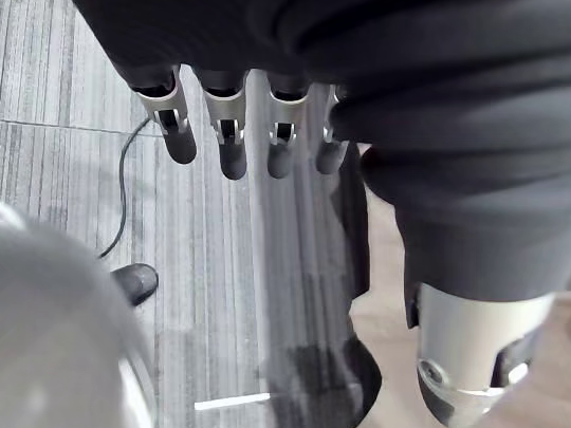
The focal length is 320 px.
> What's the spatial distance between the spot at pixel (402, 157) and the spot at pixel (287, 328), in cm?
63.3 centimeters
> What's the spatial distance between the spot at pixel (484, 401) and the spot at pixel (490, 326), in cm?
2.6 centimeters
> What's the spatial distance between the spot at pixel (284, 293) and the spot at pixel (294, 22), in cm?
63.1 centimeters
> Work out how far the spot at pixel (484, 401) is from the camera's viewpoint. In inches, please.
3.1 inches
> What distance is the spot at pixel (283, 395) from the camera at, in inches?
24.5 inches
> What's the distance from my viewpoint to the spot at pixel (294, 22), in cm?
6.0 centimeters
